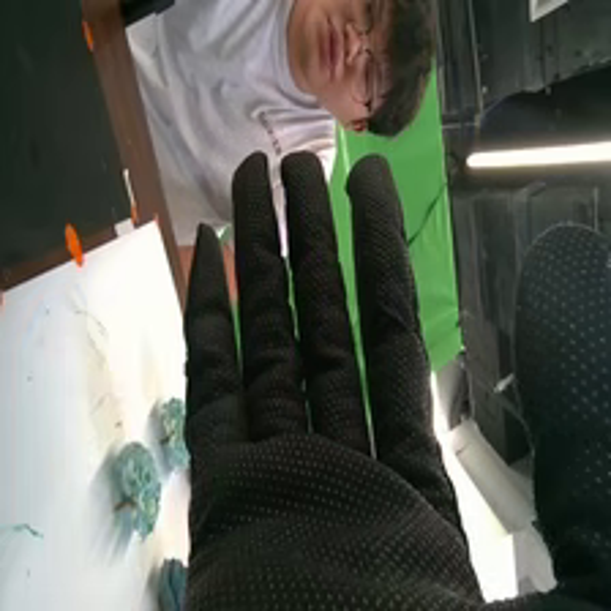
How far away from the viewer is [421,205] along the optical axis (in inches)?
60.60

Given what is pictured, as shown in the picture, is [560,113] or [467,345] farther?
[467,345]

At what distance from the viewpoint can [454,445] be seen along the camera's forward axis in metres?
3.763

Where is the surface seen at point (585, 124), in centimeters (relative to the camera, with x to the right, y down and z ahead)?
(162.7, -59.7, 179.9)

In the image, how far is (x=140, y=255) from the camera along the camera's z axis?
1.180 ft

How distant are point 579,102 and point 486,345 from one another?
57.59 inches

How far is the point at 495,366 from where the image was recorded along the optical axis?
2.948 m

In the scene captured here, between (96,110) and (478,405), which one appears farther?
(478,405)

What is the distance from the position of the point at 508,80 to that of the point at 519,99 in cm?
11.6

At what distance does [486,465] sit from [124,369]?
389.5 centimetres

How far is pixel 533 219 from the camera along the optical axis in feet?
7.150

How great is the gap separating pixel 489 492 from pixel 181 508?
3.619 m

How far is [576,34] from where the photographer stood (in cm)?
174.2

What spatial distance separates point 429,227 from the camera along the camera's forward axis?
5.117 feet

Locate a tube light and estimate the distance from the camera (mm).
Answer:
[538, 156], 1976 mm

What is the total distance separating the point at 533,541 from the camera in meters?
2.724

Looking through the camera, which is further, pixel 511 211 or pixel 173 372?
pixel 511 211

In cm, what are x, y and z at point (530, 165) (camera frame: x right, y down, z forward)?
(149.5, -52.8, 205.8)

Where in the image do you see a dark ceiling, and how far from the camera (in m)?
[497, 47], 2.227 m
